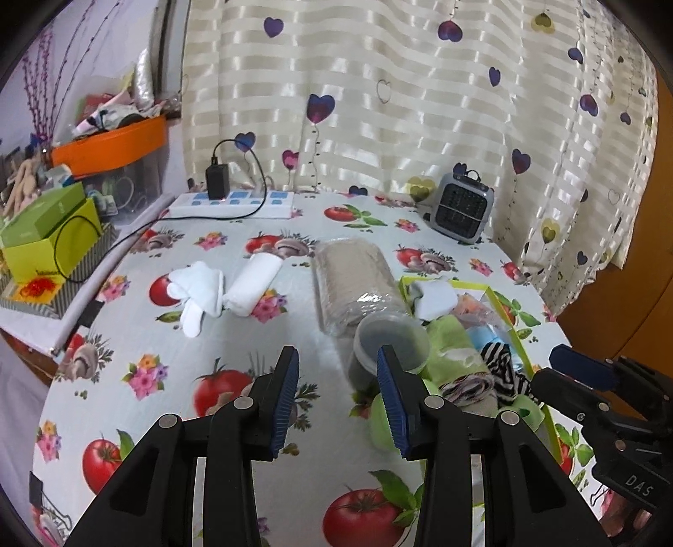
Estimate the white cloth @ [435, 297]'s real width, not how big it looks in the image. -> ~4.2cm
Depth estimate for the white roll @ [255, 278], please. -> ~31.1cm
